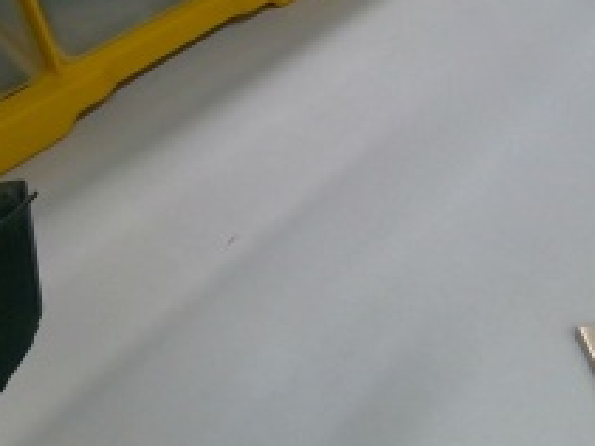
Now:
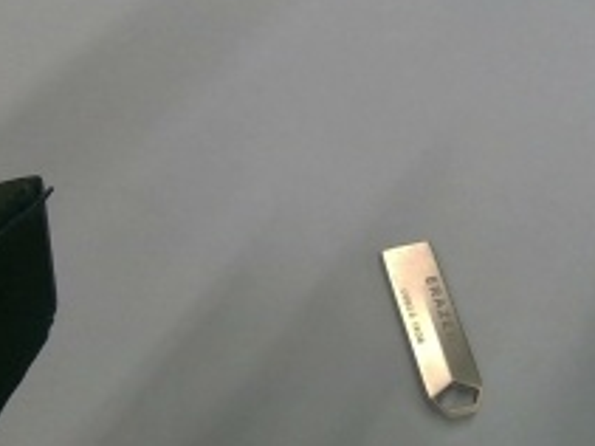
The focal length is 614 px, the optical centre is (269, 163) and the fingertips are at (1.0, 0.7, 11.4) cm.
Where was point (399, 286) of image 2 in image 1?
out of view
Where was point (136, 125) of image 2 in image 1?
[379, 232]
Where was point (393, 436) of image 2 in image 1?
out of view
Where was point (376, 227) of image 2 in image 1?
[571, 311]
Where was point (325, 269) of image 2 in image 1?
[536, 338]
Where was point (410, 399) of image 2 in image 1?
out of view
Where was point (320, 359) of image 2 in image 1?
[542, 400]
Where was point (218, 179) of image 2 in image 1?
[446, 272]
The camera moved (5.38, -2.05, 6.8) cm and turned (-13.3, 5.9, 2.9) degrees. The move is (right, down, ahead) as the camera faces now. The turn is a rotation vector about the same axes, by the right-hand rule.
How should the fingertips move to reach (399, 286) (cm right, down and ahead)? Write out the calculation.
In image 1: out of view, so can't triangulate
Depth by eye: about 14.1 cm
Right of the camera = (x - centre x) * depth / focal length = (399 - 269) * 14.1 / 614 = 3.0 cm
Down from the camera = (y - centre y) * depth / focal length = (286 - 163) * 14.1 / 614 = 2.8 cm
From the fingertips = (right, down, depth) - fingertips = (3.0, 2.8, 14.1) - (1.0, 0.7, 11.4) = (2.0, 2.1, 2.7) cm
If I closed now, would that point be between the fingertips? no
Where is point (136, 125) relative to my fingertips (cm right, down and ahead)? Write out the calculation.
In image 1: (379, 232)
Lens distortion: small
Corrected for the turn = (379, 232) rotated by (13.3, -5.9, -2.9) degrees = (314, 85)
Disparity in x = 314 - 136 = 178 px
Pixels from centre = 314 - 269 = 45 px
Depth = (focal length * move right - pixels from centre * move ahead) / disparity = (614 * 5.38 - 45 * 6.8) / 178 = (3303.32 - 306) / 178 = 2997.32 / 178 = 16.8 cm
Right of the camera = (x - centre x) * depth / focal length = (136 - 269) * 16.8 / 614 = -3.6 cm
Down from the camera = (y - centre y) * depth / focal length = (125 - 163) * 16.8 / 614 = -1.0 cm
From the fingertips = (right, down, depth) - fingertips = (-3.6, -1.0, 16.8) - (1.0, 0.7, 11.4) = (-4.6, -1.7, 5.4) cm
If I closed now, would that point be between the fingertips? no
